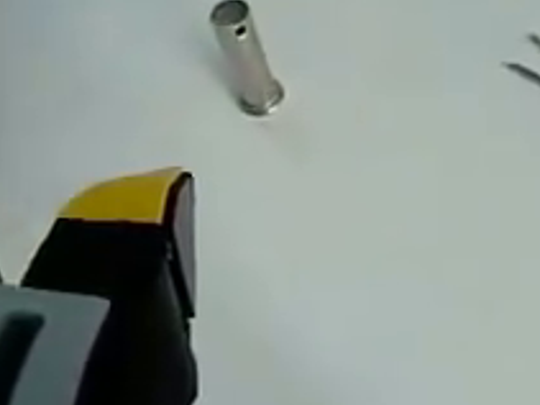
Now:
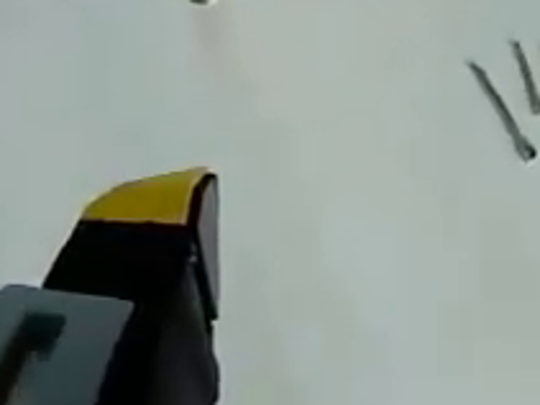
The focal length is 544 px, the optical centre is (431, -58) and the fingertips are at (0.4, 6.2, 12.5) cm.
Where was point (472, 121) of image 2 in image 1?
[528, 102]
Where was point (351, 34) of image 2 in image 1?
[400, 83]
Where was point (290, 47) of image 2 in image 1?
[355, 114]
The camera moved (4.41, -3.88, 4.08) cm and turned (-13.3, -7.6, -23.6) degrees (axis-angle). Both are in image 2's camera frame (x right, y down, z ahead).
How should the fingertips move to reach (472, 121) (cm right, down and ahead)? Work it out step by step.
In image 1: (528, 102)
Lens distortion: small
Without the rotation = (528, 102) rotated by (13.3, 7.6, 23.6) degrees = (550, 16)
Parallax in y = 16 - 121 = -105 px
Pixels from centre = 16 - (-58) = 74 px
Depth = (focal length * move down - pixels from centre * move ahead) / parallax = (544 * (-3.88) - 74 * 4.08) / (-105) = (-2110.72 - 301.92) / (-105) = -2412.64 / (-105) = 23.0 cm
Right of the camera ~ 1.8 cm
Down from the camera ~ 7.9 cm
From the fingertips = (right, down, depth) - fingertips = (1.8, 7.9, 23.0) - (0.4, 6.2, 12.5) = (1.4, 1.7, 10.5) cm
If I closed now, would that point be between the fingertips? no
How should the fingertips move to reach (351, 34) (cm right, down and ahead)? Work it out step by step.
In image 1: (400, 83)
Lens distortion: small
Without the rotation = (400, 83) rotated by (13.3, 7.6, 23.6) degrees = (444, -52)
Parallax in x = 444 - 351 = 93 px
Pixels from centre = 444 - 431 = 13 px
Depth = (focal length * move right - pixels from centre * move ahead) / parallax = (544 * 4.41 - 13 * 4.08) / 93 = (2399.04 - 53.04) / 93 = 2346 / 93 = 25.2 cm
Right of the camera = (x - centre x) * depth / focal length = (351 - 431) * 25.2 / 544 = -3.7 cm
Down from the camera = (y - centre y) * depth / focal length = (34 - (-58)) * 25.2 / 544 = 4.3 cm
From the fingertips = (right, down, depth) - fingertips = (-3.7, 4.3, 25.2) - (0.4, 6.2, 12.5) = (-4.1, -1.9, 12.7) cm
If I closed now, would that point be between the fingertips? no
